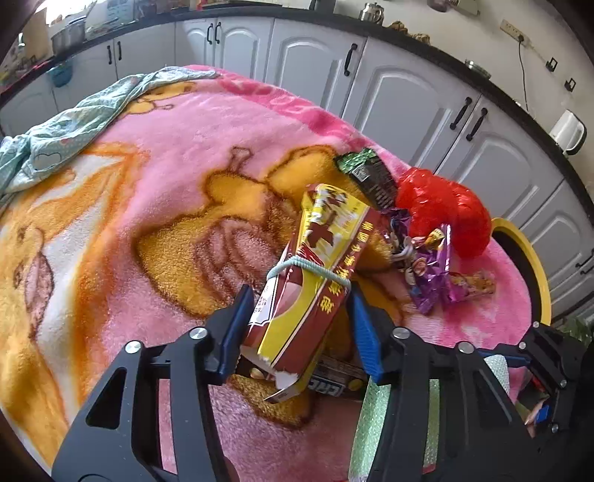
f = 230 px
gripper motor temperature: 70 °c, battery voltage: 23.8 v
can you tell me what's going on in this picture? a gripper with two jaws is around a tied yellow and brown package over a pink cartoon blanket, with shiny wrappers nearby and kitchen cabinets behind.
As seen in the photo, which lies farther from the camera: pixel [467, 250] or pixel [257, 430]? Pixel [467, 250].
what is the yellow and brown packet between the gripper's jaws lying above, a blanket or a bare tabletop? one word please blanket
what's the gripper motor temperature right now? the gripper motor is at 70 °c.
Give the depth of pixel [123, 143] relative to the camera. Roughly 7.6 inches.
How far back from the pink cartoon blanket @ [156, 156] is pixel [455, 124] along the optical axis? Approximately 12.7 inches.
Can you tell how far pixel [322, 242] is from the camera? 4.5 inches, roughly.
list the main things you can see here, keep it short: gripper, tied package, shiny wrappers, red plastic bag, blanket, cabinets, kettle
